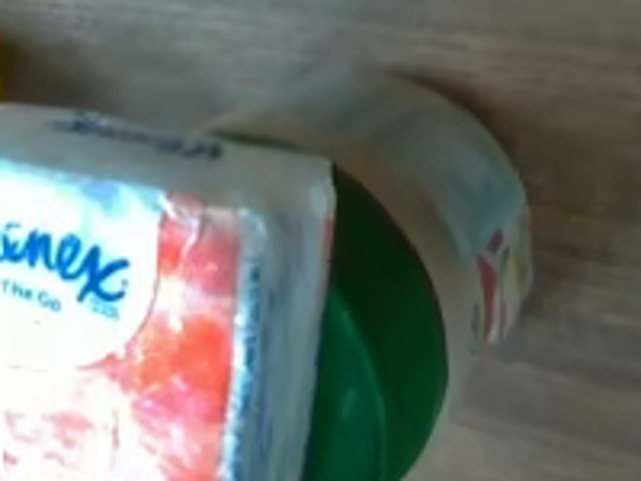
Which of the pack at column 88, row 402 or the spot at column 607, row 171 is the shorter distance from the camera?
The nearer one is the pack at column 88, row 402.
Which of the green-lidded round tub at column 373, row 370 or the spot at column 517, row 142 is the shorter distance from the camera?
The nearer one is the green-lidded round tub at column 373, row 370.
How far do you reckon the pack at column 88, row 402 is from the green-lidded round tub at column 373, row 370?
About 3.8 cm.
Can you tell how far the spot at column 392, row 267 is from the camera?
14.9 cm from the camera.
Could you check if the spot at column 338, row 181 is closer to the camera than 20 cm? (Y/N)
Y.
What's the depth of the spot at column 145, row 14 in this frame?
That's 23.0 cm.
